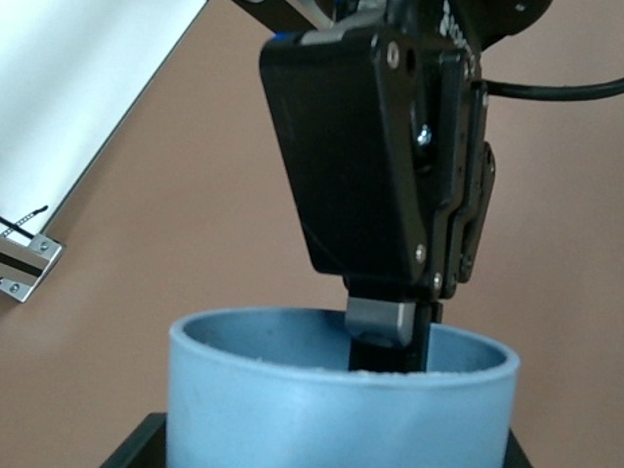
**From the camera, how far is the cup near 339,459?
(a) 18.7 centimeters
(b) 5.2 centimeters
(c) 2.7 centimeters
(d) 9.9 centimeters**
(d)

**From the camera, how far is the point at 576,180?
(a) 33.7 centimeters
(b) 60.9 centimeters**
(b)

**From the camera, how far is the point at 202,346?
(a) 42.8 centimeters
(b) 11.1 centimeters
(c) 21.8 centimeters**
(b)

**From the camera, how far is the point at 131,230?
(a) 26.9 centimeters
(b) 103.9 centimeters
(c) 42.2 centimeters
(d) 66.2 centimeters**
(d)

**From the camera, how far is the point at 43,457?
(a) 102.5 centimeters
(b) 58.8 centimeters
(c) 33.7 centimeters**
(b)

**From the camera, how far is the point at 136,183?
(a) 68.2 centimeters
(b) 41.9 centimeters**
(a)

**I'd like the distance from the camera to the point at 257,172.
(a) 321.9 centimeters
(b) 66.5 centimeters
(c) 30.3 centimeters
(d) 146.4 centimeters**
(b)

